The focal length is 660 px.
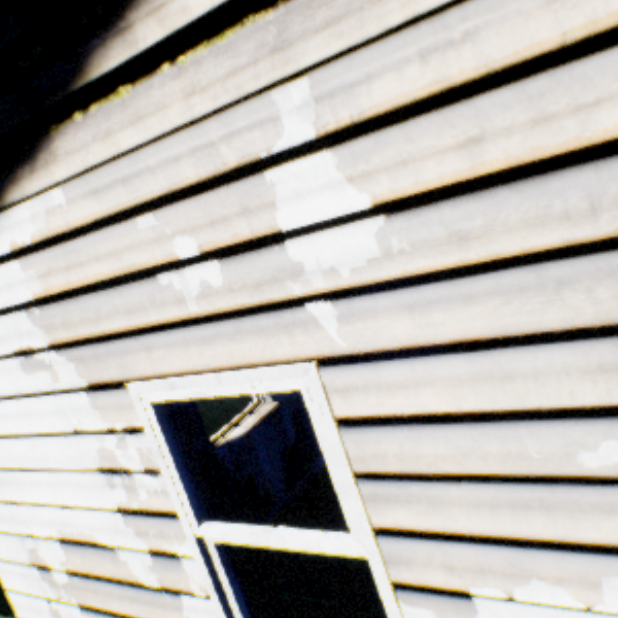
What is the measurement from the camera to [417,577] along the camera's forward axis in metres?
2.51

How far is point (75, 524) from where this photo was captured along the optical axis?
3633 mm

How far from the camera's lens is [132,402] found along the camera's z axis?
9.81ft

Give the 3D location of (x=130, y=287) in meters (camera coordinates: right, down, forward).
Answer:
(-0.77, -0.09, 2.73)

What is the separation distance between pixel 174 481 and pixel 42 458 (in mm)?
1022

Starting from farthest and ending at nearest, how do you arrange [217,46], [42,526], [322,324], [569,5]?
[42,526], [322,324], [217,46], [569,5]

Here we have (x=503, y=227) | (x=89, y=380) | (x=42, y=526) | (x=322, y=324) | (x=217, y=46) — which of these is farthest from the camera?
(x=42, y=526)

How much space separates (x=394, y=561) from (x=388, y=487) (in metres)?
0.32

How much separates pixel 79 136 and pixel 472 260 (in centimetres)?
162

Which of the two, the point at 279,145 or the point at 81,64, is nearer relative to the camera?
the point at 279,145

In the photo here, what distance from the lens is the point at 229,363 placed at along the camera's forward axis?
2.60 metres

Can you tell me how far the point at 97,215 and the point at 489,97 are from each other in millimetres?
1629

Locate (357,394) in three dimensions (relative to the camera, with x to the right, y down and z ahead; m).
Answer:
(0.16, 0.30, 2.35)

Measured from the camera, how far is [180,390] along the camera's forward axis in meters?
2.79

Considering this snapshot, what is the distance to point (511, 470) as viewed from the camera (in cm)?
216

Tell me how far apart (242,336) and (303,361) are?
27 centimetres

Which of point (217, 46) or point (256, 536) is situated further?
point (256, 536)

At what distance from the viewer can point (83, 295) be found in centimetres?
290

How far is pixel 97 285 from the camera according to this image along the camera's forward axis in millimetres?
2825

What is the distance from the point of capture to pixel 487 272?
77.4 inches

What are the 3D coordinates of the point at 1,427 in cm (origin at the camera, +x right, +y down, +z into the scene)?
(-180, 69, 369)

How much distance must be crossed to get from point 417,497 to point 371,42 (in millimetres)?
1513

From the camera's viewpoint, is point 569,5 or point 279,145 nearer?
point 569,5
